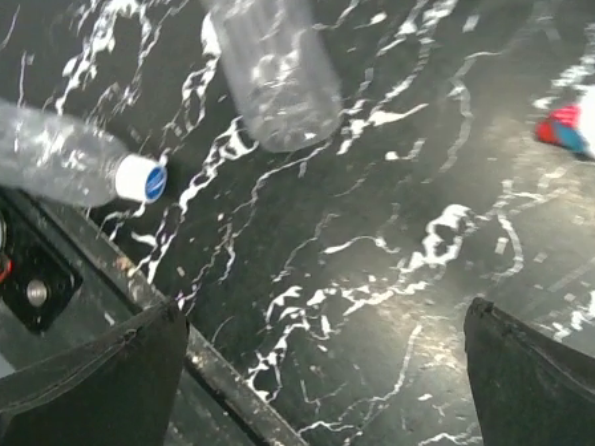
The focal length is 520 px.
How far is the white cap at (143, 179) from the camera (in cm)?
35.7
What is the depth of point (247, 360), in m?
0.388
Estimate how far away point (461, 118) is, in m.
0.331
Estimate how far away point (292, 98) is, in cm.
32.9
